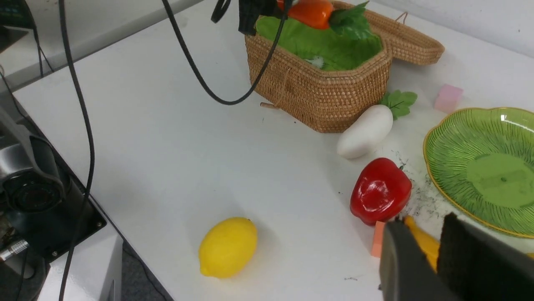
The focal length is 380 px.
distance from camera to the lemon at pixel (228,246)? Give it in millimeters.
484 mm
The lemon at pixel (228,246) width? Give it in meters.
0.075 m
